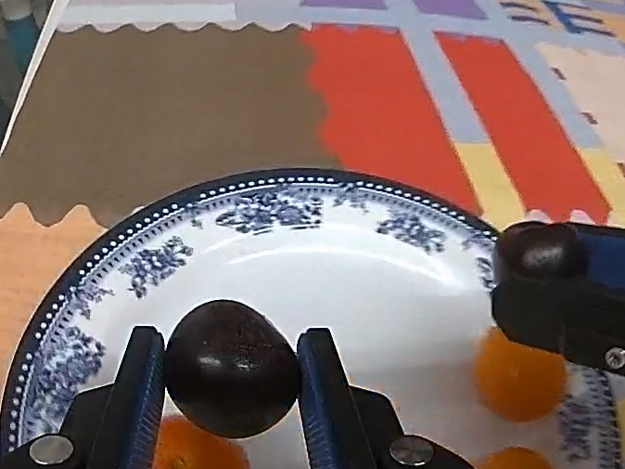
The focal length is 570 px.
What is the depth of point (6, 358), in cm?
19.6
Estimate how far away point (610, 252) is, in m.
0.128
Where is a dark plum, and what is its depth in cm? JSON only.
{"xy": [233, 379], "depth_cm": 10.8}
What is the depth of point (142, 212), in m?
0.232
